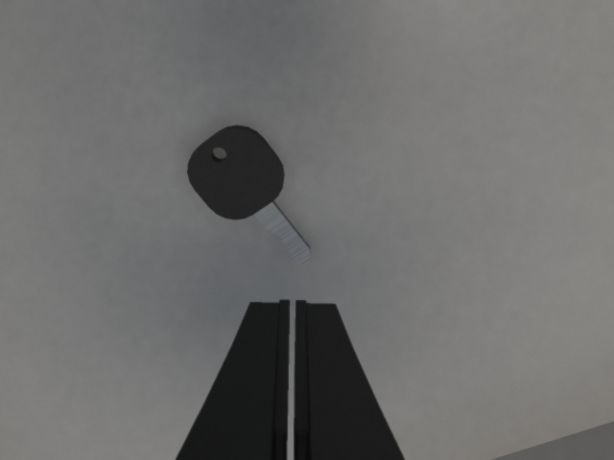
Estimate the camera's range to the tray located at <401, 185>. Roughly 15.7 cm.
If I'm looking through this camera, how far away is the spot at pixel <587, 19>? Roughly 13.8 cm.
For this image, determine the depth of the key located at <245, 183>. Roughly 15.4 cm.
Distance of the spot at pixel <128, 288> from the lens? Roughly 17.3 cm.
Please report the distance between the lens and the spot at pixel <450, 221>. Roughly 16.1 cm.
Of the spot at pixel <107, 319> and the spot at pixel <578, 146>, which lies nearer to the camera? The spot at pixel <578, 146>.
